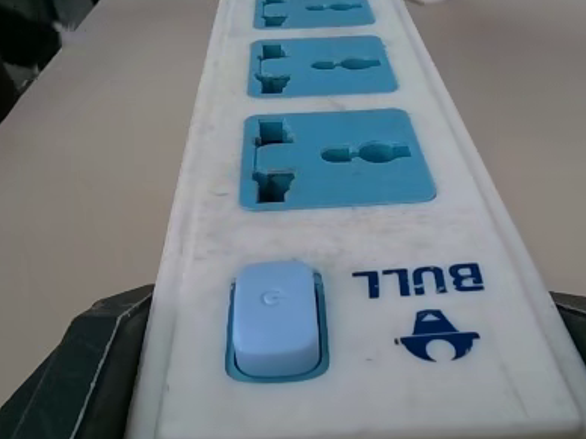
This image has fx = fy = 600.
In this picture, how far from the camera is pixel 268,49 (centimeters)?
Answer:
About 15.4 centimeters
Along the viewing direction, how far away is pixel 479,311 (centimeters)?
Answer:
About 7.6 centimeters
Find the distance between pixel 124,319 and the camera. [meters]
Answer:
About 0.077 meters
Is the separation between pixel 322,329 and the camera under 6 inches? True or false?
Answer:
True
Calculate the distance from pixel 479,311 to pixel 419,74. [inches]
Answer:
About 3.0 inches
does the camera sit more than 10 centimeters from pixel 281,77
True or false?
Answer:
True
